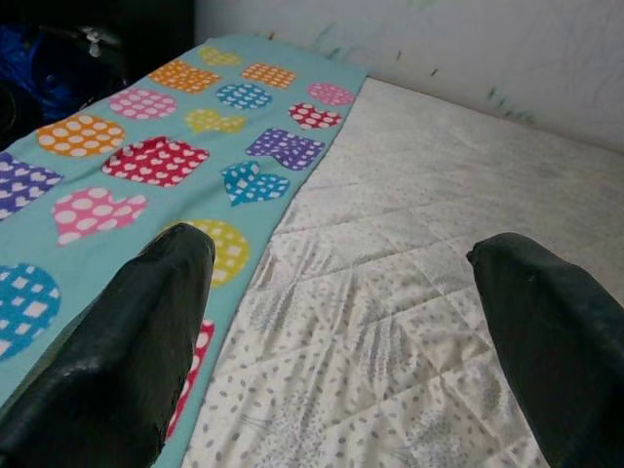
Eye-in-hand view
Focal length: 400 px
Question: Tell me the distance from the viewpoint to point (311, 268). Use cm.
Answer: Point (311, 268) sits about 57.7 cm away.

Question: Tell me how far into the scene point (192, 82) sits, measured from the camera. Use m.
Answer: Point (192, 82) sits about 0.940 m away.

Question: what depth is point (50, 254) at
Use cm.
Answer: Roughly 49.8 cm from the viewpoint.

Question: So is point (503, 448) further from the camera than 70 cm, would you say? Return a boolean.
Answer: False

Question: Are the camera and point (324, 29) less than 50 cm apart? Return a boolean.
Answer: False

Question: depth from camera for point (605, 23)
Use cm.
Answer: 105.0 cm, roughly.

